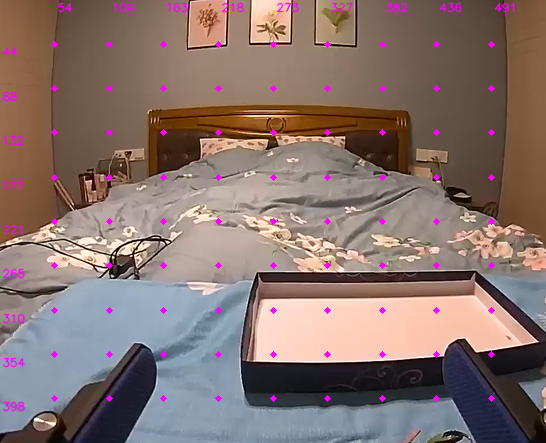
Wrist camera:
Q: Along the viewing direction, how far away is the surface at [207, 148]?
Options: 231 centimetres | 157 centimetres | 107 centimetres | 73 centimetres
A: 231 centimetres
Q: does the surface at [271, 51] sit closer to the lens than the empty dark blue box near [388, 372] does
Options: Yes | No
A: No
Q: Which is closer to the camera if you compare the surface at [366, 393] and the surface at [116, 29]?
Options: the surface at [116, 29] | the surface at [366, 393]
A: the surface at [366, 393]
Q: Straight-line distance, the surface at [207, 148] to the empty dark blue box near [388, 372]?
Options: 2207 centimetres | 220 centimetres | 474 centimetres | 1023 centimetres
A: 220 centimetres
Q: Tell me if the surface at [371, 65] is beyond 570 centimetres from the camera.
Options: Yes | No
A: No
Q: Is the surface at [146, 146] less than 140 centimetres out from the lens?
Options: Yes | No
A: No
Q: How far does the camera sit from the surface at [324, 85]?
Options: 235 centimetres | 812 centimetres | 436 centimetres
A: 235 centimetres
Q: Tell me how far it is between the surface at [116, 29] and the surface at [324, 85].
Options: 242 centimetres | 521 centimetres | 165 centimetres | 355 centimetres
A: 165 centimetres
